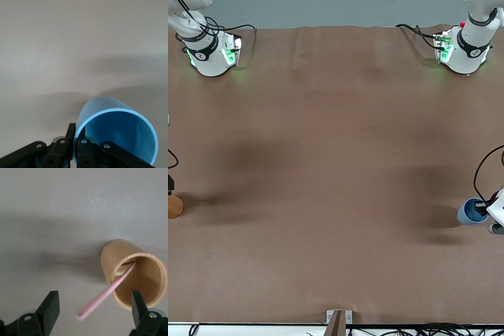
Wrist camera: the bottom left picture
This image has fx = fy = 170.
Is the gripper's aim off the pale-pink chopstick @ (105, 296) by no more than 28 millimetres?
yes

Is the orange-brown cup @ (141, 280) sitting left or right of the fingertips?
right

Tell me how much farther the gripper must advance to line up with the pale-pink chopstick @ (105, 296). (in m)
approx. 0.028 metres

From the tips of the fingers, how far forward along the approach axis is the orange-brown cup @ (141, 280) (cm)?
approx. 11.4 centimetres

